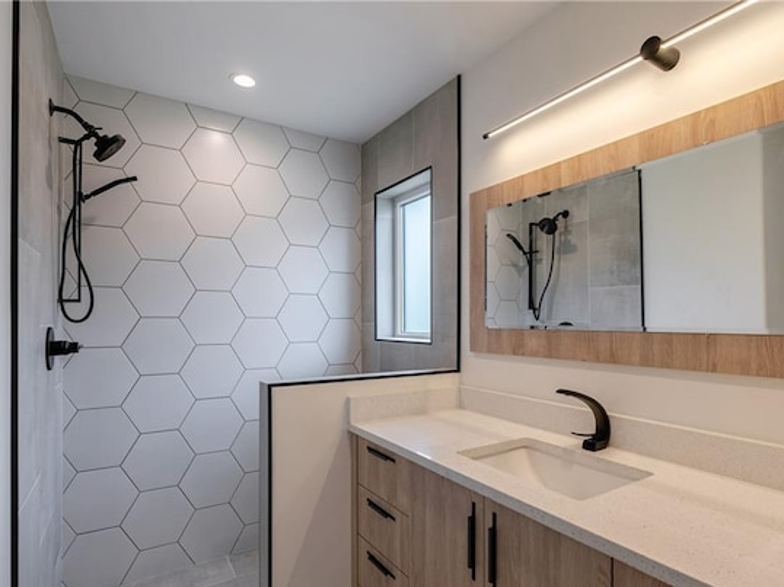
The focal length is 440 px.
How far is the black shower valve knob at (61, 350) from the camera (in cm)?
168.3
